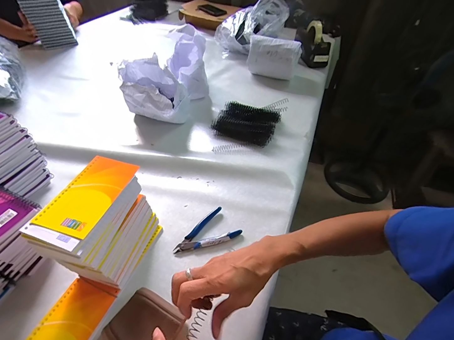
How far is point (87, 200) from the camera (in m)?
0.33
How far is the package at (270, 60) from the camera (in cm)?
82.4
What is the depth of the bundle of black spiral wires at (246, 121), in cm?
65.2
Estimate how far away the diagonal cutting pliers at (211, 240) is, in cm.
43.1
